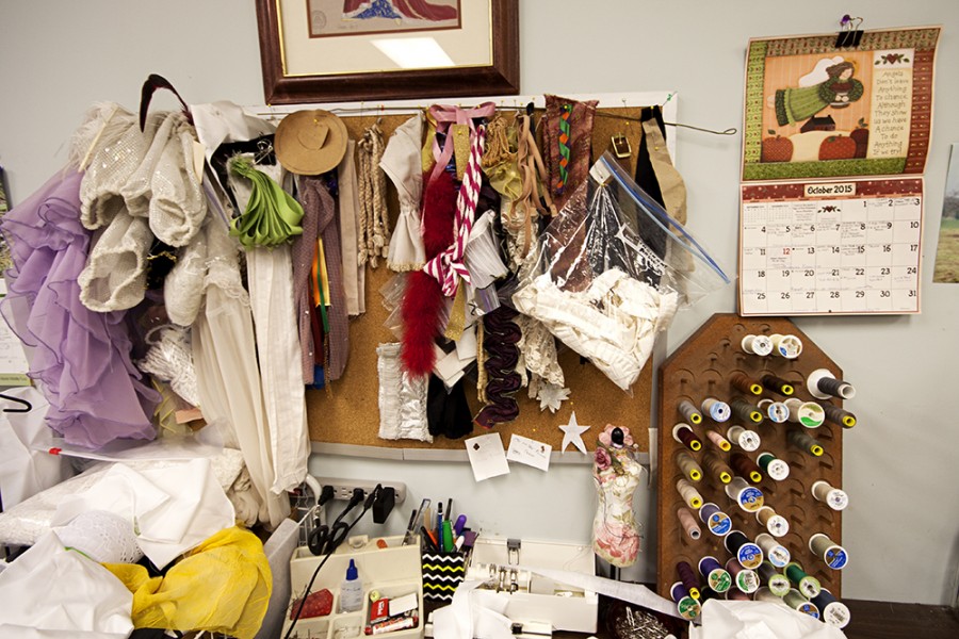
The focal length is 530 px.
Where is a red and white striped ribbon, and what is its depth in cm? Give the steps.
Pixel: (461, 220)
Edges: (444, 293), (483, 125)
Size in pixels = sqrt((483 - 444)^2 + (293 - 125)^2) = 172 px
Physical size ≈ 25.2 cm
Depth = focal length * physical size / size in pixels = 530 * 25.2 / 172 = 77.7 cm
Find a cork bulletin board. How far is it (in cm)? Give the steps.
Pixel: (369, 332)
Edges: (350, 444), (672, 134)
Size in pixels = sqrt((672 - 350)^2 + (444 - 134)^2) = 447 px
Physical size ≈ 75.0 cm
Depth = focal length * physical size / size in pixels = 530 * 75.0 / 447 = 88.9 cm
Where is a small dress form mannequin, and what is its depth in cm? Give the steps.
Pixel: (616, 497)
Edges: (615, 426), (616, 567)
Size in pixels = sqrt((616 - 615)^2 + (567 - 426)^2) = 141 px
Physical size ≈ 21.7 cm
Depth = focal length * physical size / size in pixels = 530 * 21.7 / 141 = 81.6 cm
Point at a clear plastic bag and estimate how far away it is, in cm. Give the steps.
Pixel: (613, 273)
Edges: (596, 364), (632, 181)
Size in pixels = sqrt((632 - 596)^2 + (364 - 181)^2) = 187 px
Physical size ≈ 26.8 cm
Depth = focal length * physical size / size in pixels = 530 * 26.8 / 187 = 76.0 cm
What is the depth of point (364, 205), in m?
0.840
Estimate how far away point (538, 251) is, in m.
0.769
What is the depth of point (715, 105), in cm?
81.1
